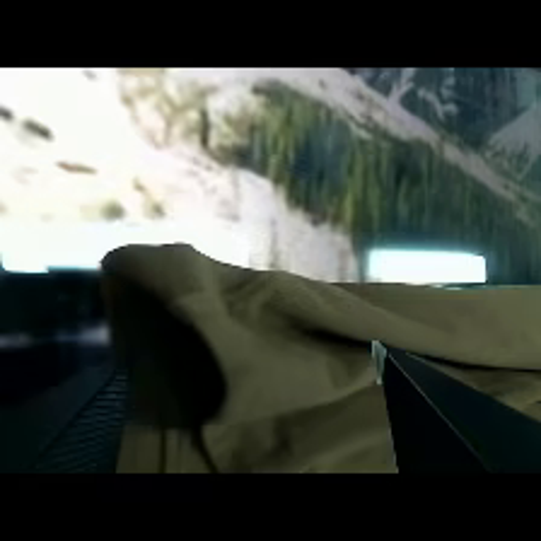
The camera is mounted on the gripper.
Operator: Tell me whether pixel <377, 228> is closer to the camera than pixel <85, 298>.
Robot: No
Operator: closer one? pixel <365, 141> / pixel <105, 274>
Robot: pixel <105, 274>
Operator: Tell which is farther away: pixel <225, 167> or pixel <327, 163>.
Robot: pixel <327, 163>
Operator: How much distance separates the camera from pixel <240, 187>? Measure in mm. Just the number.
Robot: 276
